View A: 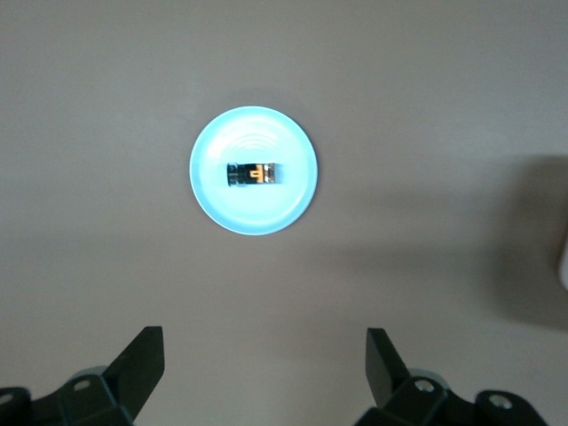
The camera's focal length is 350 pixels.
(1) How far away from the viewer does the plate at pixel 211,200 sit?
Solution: About 0.519 m
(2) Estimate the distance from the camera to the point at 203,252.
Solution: About 0.540 m
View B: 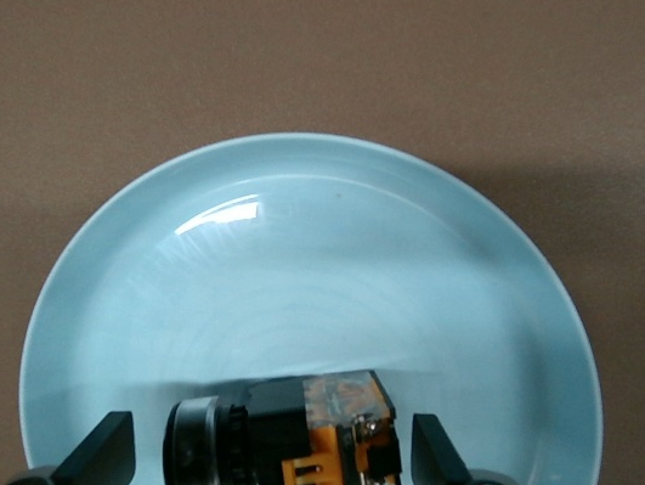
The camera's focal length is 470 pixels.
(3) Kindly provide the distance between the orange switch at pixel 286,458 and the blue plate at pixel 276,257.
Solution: About 0.061 m
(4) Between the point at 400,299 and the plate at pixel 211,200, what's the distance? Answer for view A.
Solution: About 0.328 m
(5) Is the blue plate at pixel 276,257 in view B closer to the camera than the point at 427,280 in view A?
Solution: Yes
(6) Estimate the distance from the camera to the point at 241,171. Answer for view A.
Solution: About 0.484 m
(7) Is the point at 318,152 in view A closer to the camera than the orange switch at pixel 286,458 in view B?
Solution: No
